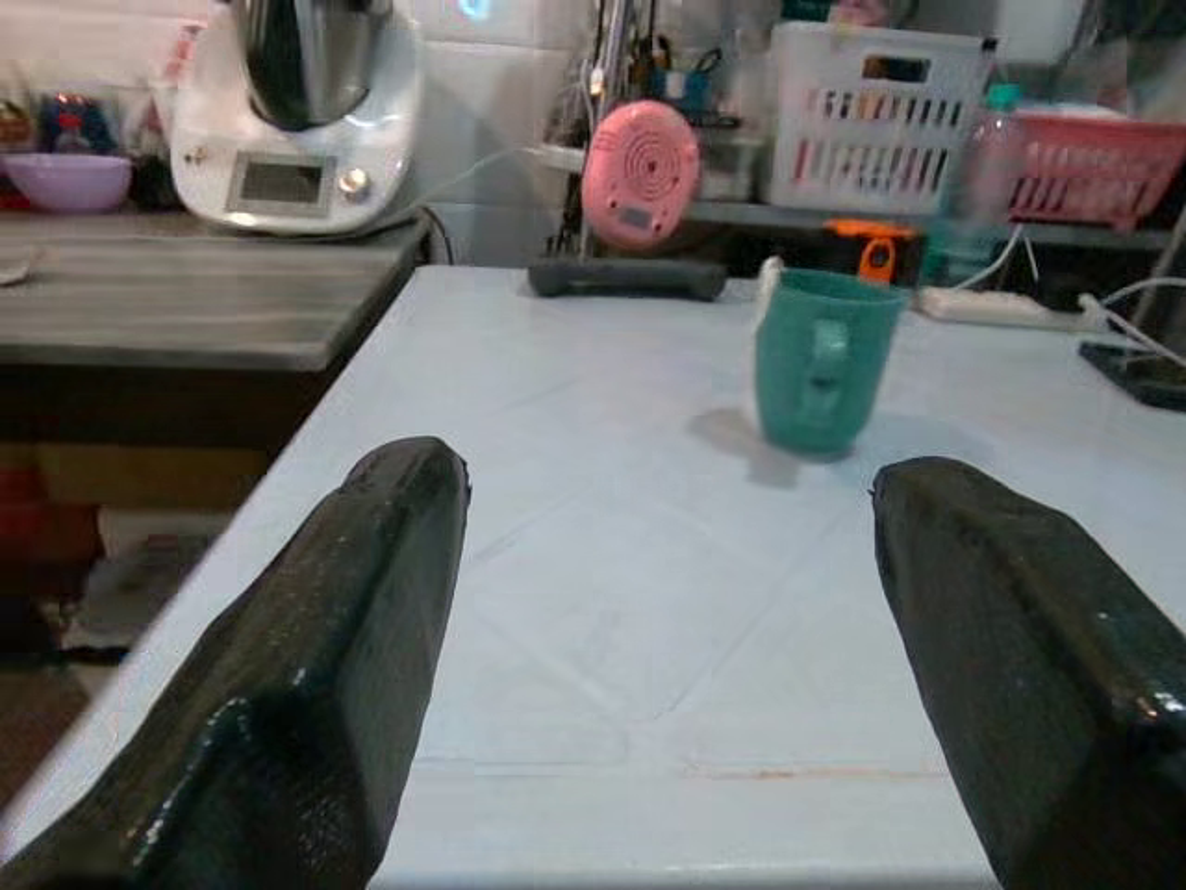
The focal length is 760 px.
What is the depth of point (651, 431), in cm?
44.5
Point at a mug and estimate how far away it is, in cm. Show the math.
Pixel: (820, 358)
Edges: (755, 352), (881, 375)
Size in the image = sqrt((881 - 755)^2 + (375 - 352)^2) = 128 px
Actual size: about 6.8 cm
Distance from the camera = focal length * actual size / size in the image = 760 * 6.8 / 128 = 40.4 cm
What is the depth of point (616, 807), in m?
0.204
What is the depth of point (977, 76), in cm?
80.6
